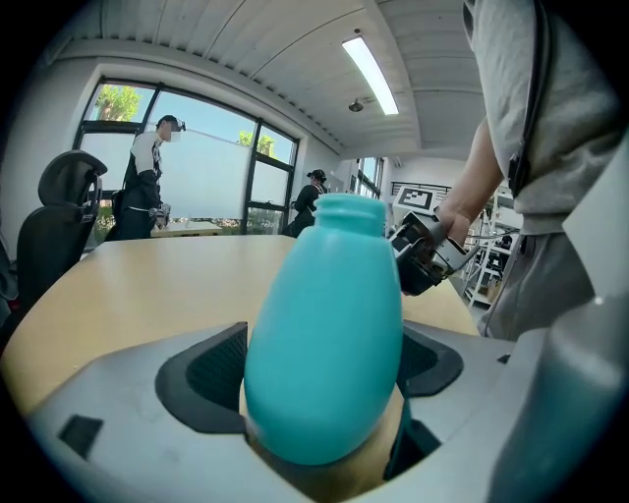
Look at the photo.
Camera-to-point at column 202, row 225 range? No need to be exact.
1.3 metres
Now determine: the point at column 292, row 192 or the point at column 440, row 183, which is farther from the camera?
the point at column 440, row 183
camera to the point at column 342, row 120 distance pls
No need to be exact.
2.2 metres
is the point at column 188, row 317 nearer to camera compared to the point at column 378, row 128
Answer yes or no.
yes
How far back from the lens is the point at column 338, row 158? No need to be exact.
3.5 metres
Any idea how far the point at column 188, row 317 is from the point at column 440, row 183? No need to be exact.
8.5 metres
